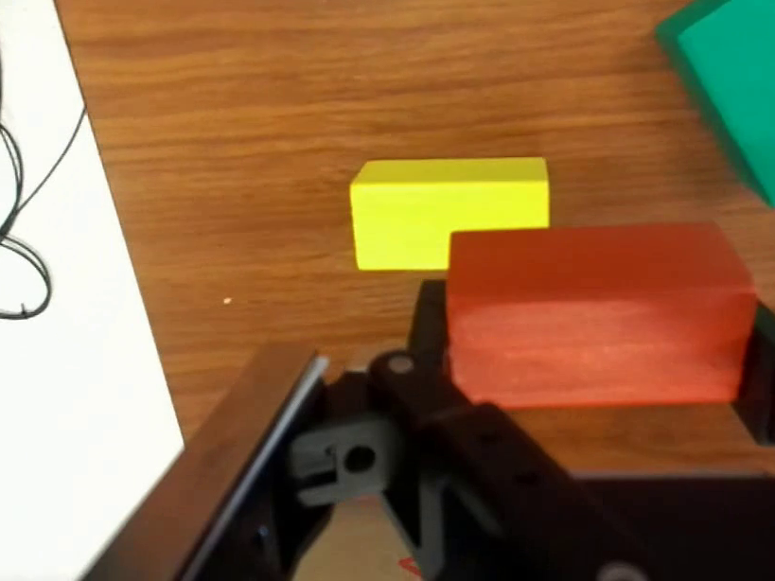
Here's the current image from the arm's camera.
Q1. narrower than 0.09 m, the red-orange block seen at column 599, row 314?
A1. Yes.

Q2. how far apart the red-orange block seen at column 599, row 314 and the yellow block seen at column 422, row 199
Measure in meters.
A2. 0.085 m.

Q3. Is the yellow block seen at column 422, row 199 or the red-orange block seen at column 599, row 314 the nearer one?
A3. The red-orange block.

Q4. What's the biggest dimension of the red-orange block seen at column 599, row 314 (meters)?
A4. 0.061 m.

